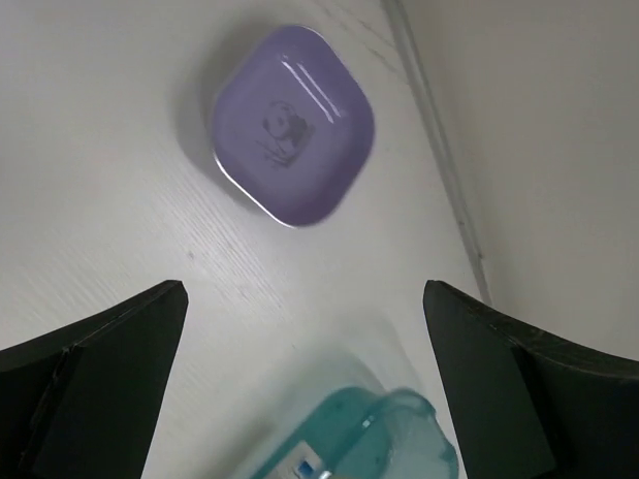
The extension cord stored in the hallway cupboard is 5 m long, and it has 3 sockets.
How far is the spot at pixel (x=58, y=75) from where the picture was taken in millimeters? No need to be exact.
=> 254 mm
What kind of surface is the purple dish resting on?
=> A flat white surface
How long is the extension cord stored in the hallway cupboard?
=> The extension cord is 5 m long.
How far into the scene is the spot at pixel (x=594, y=162), counting from the camera in millimeters? No need to be exact.
=> 380 mm
The purple plate at (x=289, y=122) and the spot at pixel (x=594, y=162): distance in millimeters? No need to be exact.
=> 289 mm
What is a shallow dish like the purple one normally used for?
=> Holding or serving food
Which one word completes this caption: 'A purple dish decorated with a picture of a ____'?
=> Panda
